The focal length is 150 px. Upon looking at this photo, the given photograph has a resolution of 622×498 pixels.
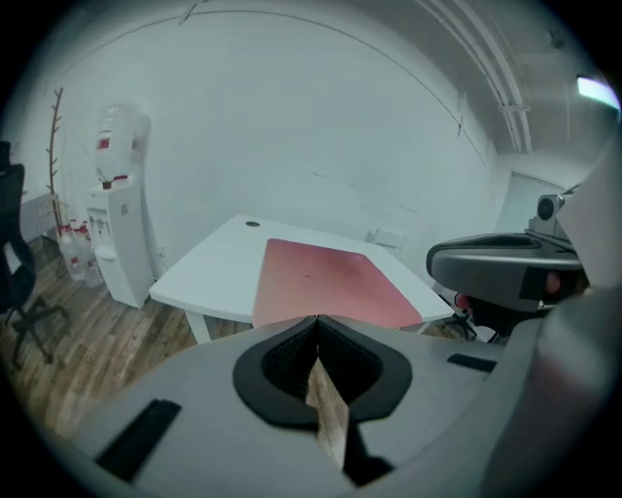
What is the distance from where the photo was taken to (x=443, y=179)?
40.22 inches

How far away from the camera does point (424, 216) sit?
114.3 cm

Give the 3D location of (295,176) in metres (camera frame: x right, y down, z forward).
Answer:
(-0.095, -0.412, 0.798)

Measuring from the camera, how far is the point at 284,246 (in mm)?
523

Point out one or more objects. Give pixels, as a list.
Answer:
- water dispenser (116, 225)

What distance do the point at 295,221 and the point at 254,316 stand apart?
742mm

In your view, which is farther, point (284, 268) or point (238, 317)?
point (284, 268)

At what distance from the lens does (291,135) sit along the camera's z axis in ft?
2.269

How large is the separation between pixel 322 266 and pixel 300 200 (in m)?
0.542

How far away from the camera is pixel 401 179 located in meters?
0.942

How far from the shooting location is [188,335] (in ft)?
2.351

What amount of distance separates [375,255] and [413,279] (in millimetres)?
222

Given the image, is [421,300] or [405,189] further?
[405,189]

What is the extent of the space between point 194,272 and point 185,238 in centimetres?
77.0

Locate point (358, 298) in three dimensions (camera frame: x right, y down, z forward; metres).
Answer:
(0.118, 0.131, 0.361)

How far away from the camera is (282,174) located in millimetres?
777

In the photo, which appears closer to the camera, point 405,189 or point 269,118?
point 269,118

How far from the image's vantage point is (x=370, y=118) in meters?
0.714
